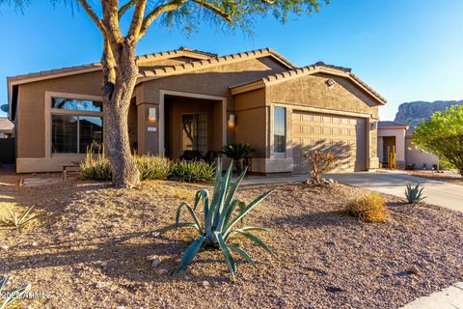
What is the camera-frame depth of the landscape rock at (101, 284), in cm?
287.9
